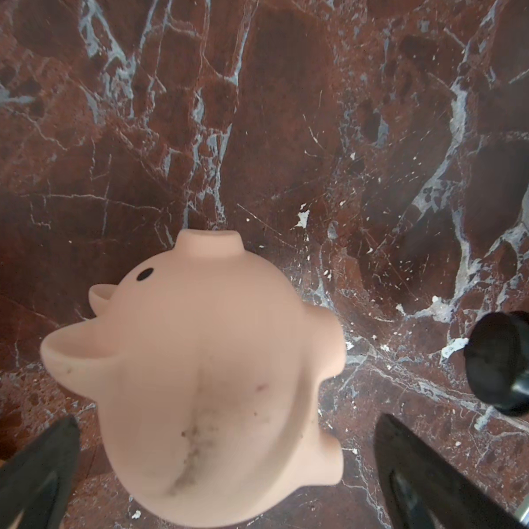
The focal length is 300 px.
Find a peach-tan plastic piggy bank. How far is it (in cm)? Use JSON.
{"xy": [201, 359], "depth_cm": 9.7}
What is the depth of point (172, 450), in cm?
9.7
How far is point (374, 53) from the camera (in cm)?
19.4
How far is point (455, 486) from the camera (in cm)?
6.5
